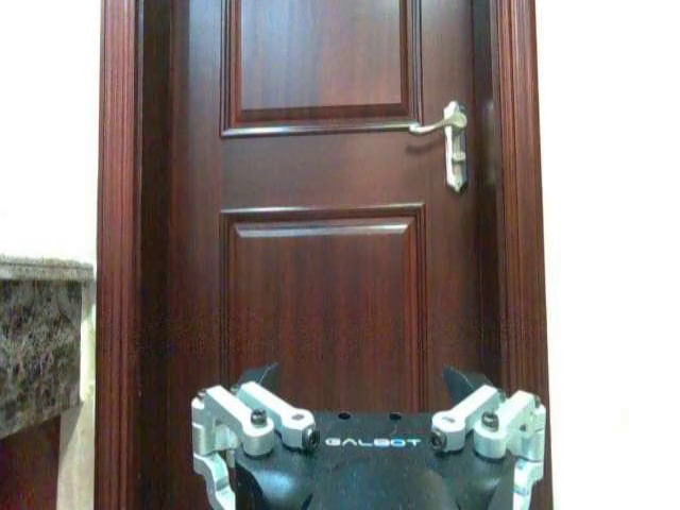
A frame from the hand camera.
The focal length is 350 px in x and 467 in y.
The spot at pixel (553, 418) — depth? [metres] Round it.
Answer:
0.61 metres
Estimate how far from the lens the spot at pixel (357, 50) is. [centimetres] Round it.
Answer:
77 centimetres
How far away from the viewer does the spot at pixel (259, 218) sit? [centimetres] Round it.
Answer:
75 centimetres
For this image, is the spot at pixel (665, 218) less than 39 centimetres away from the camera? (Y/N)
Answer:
N
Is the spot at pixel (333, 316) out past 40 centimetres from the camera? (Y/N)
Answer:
Y
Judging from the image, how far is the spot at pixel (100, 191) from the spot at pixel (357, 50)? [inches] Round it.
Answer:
22 inches
